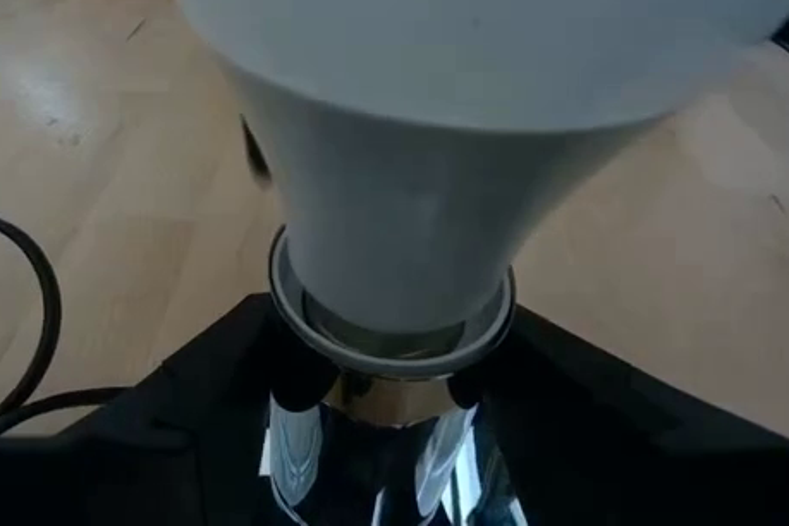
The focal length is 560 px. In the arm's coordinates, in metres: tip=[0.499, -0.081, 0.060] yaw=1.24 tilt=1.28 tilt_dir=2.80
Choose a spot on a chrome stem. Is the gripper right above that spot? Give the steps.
Chrome stem: at (361, 442)
Spot straight below the gripper: (351, 460)
Offset right in the image ~ -0.002 m
Offset up in the image ~ -0.021 m (measured parallel to the ground, though from here the point appears above the landing spot)
Image right, in the arm's axes = (cos(yaw), sin(yaw)) = (cos(1.24), sin(1.24)) = (0.325, 0.946)
Image up, in the arm's axes = (-sin(yaw), cos(yaw)) = (-0.946, 0.325)
Move = offset right * image right + offset up * image up = -0.002 * (0.325, 0.946) + (-0.021) * (-0.946, 0.325) = (0.019, -0.009) m
New position = tip + move = (0.499, -0.081) + (0.019, -0.009) = (0.518, -0.090) m
Length of the move = sqrt(0.019**2 + (-0.009)**2) = 0.021 m
Lined up (within 0.02 m)? 0.021 >= 0.02, so no
